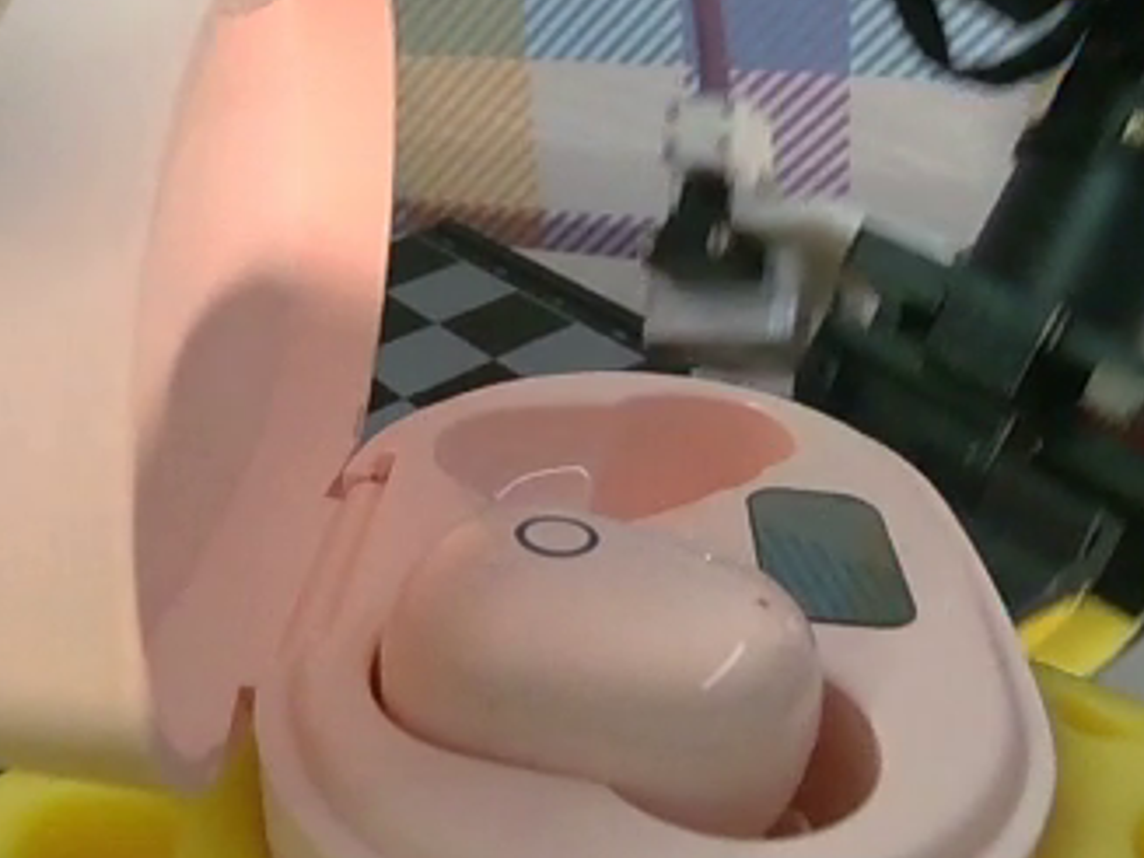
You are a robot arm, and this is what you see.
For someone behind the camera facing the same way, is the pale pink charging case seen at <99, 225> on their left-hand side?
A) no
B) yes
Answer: B) yes
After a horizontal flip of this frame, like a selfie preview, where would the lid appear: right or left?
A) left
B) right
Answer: B) right
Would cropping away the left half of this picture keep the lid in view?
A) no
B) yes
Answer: A) no
